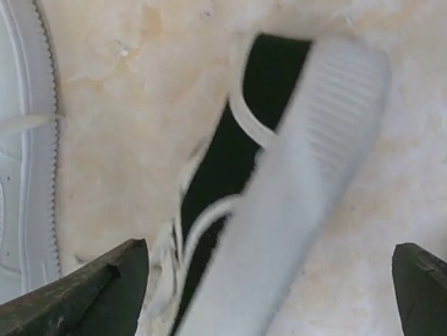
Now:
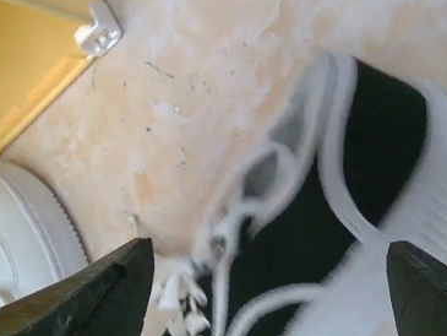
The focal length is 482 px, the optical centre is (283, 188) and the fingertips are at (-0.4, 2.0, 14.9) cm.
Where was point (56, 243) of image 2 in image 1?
[28, 47]
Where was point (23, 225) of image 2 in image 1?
out of view
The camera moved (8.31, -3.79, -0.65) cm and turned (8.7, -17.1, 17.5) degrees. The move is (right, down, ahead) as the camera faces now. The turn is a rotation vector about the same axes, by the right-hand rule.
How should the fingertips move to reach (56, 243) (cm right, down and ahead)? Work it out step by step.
In image 1: (28, 47)
Lens distortion: small
Without the rotation = (28, 47) rotated by (-8.7, 17.1, -17.5) degrees = (177, 185)
Shift in x = 177 - 56 = 121 px
Pixels from centre = 177 - 283 = -106 px
Depth = (focal length × move right - pixels from centre × move ahead) / shift = (482 × 8.31 - (-106) × (-0.65)) / 121 = (4005.42 - 68.9) / 121 = 3936.52 / 121 = 32.5 cm
Right of the camera ≈ -15.5 cm
Down from the camera ≈ 3.8 cm
From the fingertips = (right, down, depth) - fingertips = (-15.5, 3.8, 32.5) - (-0.4, 2.0, 14.9) = (-15.1, 1.8, 17.6) cm
Between the fingers? no
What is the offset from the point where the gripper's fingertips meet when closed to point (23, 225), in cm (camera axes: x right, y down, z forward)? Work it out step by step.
In image 1: out of view, so can't triangulate
Depth ≈ 31.7 cm
Right of the camera ≈ -17.3 cm
Down from the camera ≈ 2.5 cm
From the fingertips = (right, down, depth) - fingertips = (-17.3, 2.5, 31.7) - (-0.4, 2.0, 14.9) = (-16.9, 0.5, 16.8) cm
Between the fingers? no
